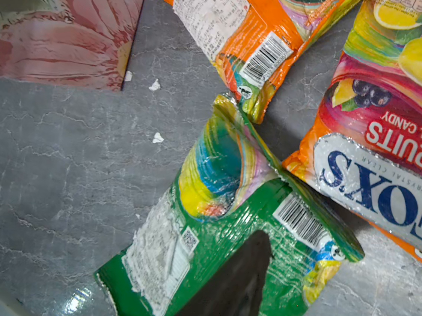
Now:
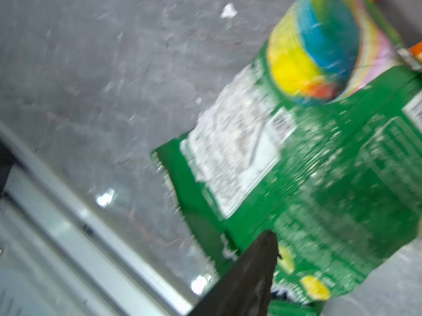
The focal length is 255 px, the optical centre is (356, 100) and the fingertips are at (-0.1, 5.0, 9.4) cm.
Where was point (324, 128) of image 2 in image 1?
[218, 238]
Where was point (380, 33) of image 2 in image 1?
[256, 156]
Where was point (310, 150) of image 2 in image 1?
[211, 257]
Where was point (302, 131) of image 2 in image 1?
[203, 243]
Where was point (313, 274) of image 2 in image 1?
out of view
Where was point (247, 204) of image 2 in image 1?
[172, 307]
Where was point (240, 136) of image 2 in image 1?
[161, 252]
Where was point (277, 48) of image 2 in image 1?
[184, 178]
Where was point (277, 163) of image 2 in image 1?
[189, 271]
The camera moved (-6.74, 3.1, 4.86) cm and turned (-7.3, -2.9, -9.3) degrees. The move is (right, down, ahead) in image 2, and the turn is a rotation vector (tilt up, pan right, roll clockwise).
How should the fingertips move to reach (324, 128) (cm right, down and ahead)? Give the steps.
Match in image 1: (218, 238)
Lens distortion: small
With the camera's turn undone = (218, 238) rotated by (7.3, 2.9, 9.3) degrees = (225, 175)
Shift in x = 225 - 324 = -99 px
Pixels from centre = 225 - 356 = -131 px
Depth = (focal length * move right - pixels from centre * move ahead) / shift = (255 * (-6.74) - (-131) * 4.86) / (-99) = (-1718.7 - (-636.66)) / (-99) = -1082.04 / (-99) = 10.9 cm
Right of the camera = (x - centre x) * depth / focal length = (324 - 356) * 10.9 / 255 = -1.4 cm
Down from the camera = (y - centre y) * depth / focal length = (128 - 100) * 10.9 / 255 = 1.2 cm
From the fingertips = (right, down, depth) - fingertips = (-1.4, 1.2, 10.9) - (-0.1, 5.0, 9.4) = (-1.3, -3.8, 1.5) cm
Would the fingertips close on that exact spot? no
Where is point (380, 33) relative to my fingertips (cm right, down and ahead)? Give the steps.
Match in image 1: (256, 156)
Lens distortion: small
With the camera's turn undone = (256, 156) rotated by (7.3, 2.9, 9.3) degrees = (267, 107)
Shift in x = 267 - 380 = -113 px
Pixels from centre = 267 - 356 = -89 px
Depth = (focal length * move right - pixels from centre * move ahead) / shift = (255 * (-6.74) - (-89) * 4.86) / (-113) = (-1718.7 - (-432.54)) / (-113) = -1286.16 / (-113) = 11.4 cm
Right of the camera ≈ 1.1 cm
Down from the camera ≈ -2.8 cm
From the fingertips = (right, down, depth) - fingertips = (1.1, -2.8, 11.4) - (-0.1, 5.0, 9.4) = (1.2, -7.8, 2.0) cm
Would the fingertips close on that exact spot? no
